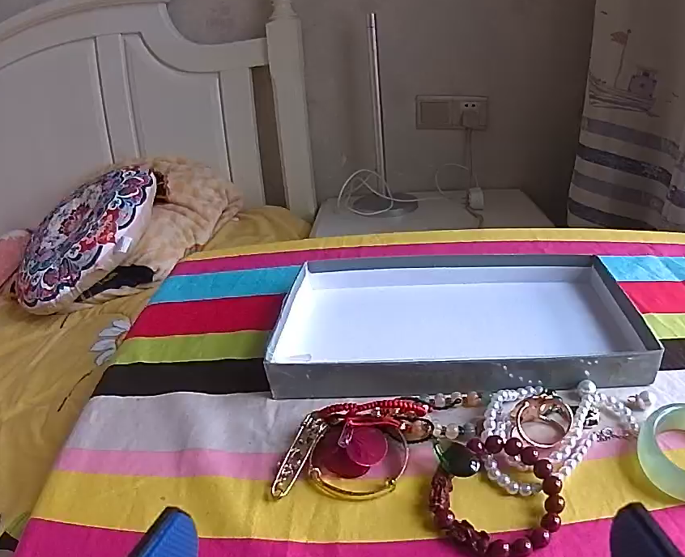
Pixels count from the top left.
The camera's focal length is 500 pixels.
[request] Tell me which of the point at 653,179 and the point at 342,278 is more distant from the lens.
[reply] The point at 653,179 is the farther one.
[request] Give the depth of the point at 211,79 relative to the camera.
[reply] I'd estimate 111.4 cm.
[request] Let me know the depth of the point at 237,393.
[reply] That's 36.9 cm.
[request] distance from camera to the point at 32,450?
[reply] Around 54.6 cm.
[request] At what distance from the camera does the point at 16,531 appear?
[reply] Roughly 41.9 cm.
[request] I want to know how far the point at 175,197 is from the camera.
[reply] About 107.6 cm from the camera.
